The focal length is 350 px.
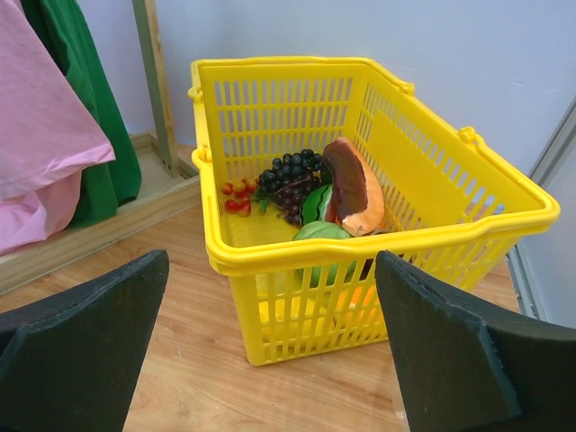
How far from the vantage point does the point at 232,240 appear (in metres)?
0.592

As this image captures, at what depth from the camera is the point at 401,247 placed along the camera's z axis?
0.266 metres

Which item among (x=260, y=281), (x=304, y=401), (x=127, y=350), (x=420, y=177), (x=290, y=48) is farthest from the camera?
(x=290, y=48)

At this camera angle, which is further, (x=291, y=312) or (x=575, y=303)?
(x=575, y=303)

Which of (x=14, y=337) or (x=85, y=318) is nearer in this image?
(x=14, y=337)

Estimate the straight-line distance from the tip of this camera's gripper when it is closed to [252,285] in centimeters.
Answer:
14.8

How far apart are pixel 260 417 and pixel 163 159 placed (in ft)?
1.886

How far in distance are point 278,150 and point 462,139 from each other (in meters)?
0.349

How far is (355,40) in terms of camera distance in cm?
62.7

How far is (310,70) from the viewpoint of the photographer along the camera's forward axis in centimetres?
60.6

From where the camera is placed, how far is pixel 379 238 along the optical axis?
0.266m

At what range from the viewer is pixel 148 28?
630 mm

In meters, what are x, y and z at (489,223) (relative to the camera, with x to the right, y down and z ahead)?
(0.168, 0.008, 0.287)

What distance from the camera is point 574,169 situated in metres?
0.571

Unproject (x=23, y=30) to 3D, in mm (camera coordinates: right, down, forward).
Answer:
(-235, -165, 312)

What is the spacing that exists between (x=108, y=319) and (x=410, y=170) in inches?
19.18

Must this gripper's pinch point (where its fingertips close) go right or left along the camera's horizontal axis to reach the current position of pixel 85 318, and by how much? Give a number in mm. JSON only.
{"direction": "left", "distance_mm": 45}

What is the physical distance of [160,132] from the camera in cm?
76.9

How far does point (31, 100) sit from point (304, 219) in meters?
0.393

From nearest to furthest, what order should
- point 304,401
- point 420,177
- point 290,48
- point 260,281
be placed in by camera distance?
point 260,281
point 304,401
point 420,177
point 290,48

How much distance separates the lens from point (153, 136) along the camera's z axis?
82.0 centimetres

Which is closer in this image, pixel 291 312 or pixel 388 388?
pixel 291 312

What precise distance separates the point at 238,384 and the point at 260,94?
45.6cm

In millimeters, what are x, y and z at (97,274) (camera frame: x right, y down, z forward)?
(-286, 92, 530)

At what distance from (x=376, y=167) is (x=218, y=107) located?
29.3cm

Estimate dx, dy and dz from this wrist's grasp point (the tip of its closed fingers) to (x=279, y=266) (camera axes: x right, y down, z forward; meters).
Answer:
(0.002, 0.020, 0.111)

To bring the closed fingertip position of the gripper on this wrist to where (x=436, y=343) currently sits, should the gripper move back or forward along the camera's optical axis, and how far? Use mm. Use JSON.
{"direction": "back", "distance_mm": 57}
